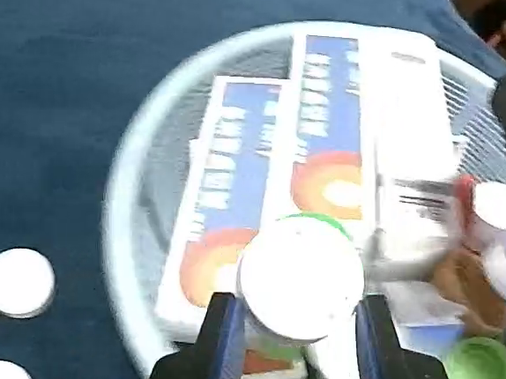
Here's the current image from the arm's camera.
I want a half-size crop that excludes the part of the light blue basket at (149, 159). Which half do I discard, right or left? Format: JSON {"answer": "left"}
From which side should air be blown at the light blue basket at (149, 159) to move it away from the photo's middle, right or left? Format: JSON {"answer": "right"}
